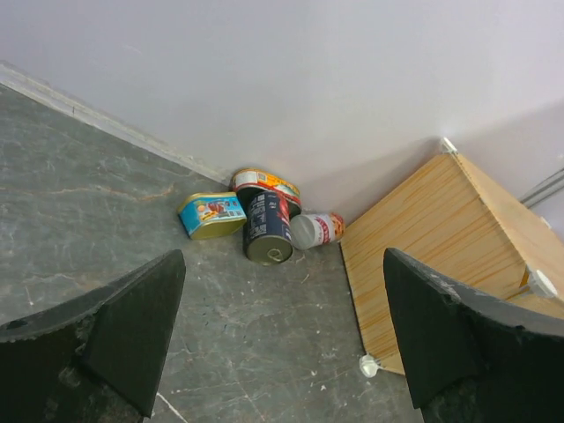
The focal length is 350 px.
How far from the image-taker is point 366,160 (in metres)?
0.668

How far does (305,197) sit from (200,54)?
34.3 centimetres

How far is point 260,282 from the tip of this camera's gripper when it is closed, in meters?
0.422

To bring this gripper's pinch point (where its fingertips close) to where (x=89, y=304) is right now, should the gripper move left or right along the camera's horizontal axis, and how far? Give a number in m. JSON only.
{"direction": "left", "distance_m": 0.048}

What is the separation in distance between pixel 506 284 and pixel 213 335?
39.8 cm

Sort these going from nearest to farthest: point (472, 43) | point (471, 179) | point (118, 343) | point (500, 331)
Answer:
point (500, 331) → point (118, 343) → point (472, 43) → point (471, 179)

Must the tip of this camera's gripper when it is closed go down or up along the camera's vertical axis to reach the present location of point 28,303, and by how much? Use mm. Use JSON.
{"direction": "down", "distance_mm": 72}

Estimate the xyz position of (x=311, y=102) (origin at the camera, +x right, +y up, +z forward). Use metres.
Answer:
(0.039, 0.177, 0.561)

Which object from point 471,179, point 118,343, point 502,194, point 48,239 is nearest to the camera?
point 118,343

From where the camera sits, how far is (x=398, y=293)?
12.7 centimetres

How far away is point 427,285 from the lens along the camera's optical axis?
10.2 cm

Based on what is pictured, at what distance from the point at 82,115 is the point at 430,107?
57.4 cm

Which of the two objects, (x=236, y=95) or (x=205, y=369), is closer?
(x=205, y=369)

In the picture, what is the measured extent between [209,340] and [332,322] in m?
0.254

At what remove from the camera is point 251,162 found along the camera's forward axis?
24.89 inches

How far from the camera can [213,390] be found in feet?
1.313

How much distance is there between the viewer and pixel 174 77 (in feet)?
1.665

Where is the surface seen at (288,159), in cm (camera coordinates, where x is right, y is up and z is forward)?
(0.2, 9.5, 64.0)

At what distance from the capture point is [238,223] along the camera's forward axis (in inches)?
21.75

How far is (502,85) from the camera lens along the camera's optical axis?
0.588 m

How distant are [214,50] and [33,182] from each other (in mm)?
292

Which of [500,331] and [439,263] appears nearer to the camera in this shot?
[500,331]

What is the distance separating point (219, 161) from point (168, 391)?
0.381m

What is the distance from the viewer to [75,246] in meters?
0.398

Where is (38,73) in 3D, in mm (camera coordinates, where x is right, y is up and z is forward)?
(-356, 196, 486)

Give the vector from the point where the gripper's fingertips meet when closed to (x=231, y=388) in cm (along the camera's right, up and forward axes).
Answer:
(-6.6, -19.7, 26.6)
